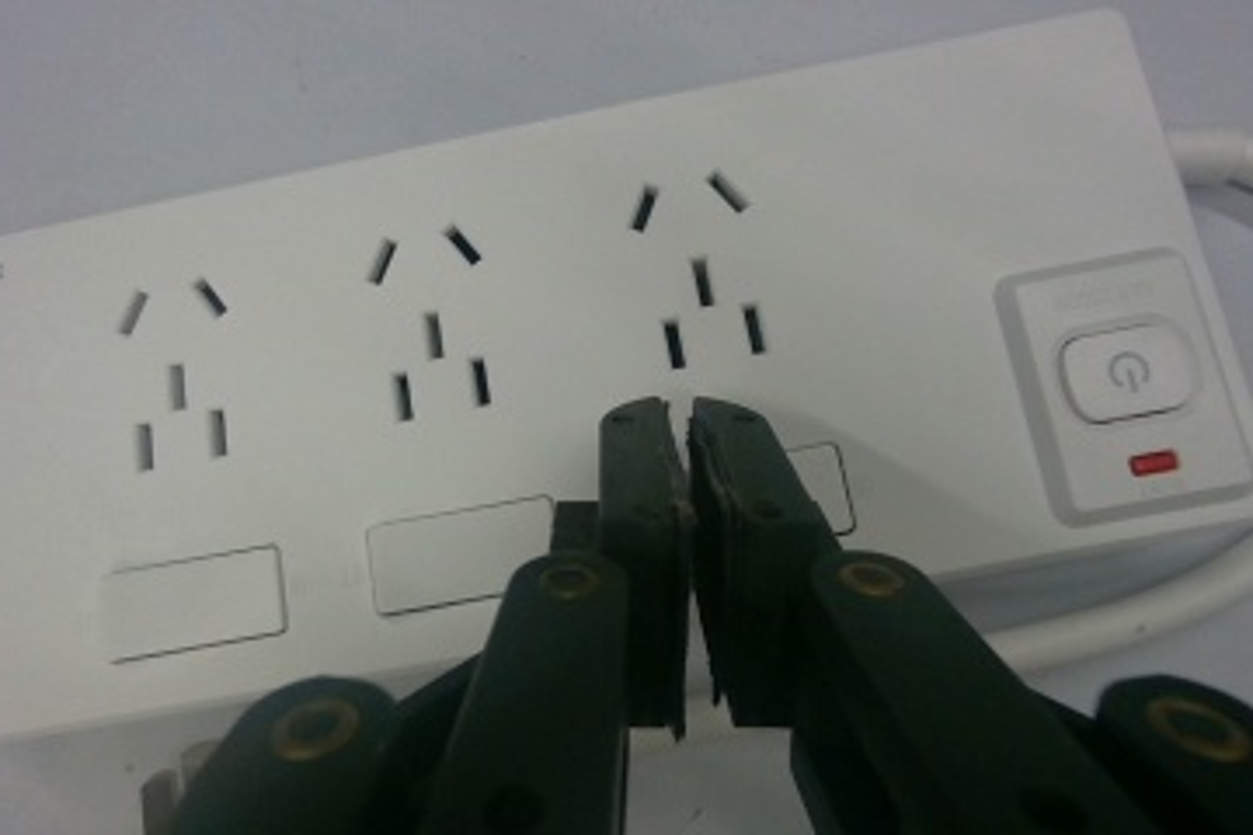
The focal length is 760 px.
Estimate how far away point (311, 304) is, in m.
0.126
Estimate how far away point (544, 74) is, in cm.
15.6
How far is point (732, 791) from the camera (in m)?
0.131
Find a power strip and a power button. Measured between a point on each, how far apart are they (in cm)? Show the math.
Power strip: at (266, 384), depth ~ 12.4 cm
Power button: at (1132, 363), depth ~ 11.1 cm
Offset in the image plane ~ 13.4 cm
Depth offset = 12.4 - 11.1 = 1.3 cm
Distance = sqrt(offset in the image plane**2 + depth offset**2) = sqrt(13.4**2 + 1.3**2) = 13.5 cm
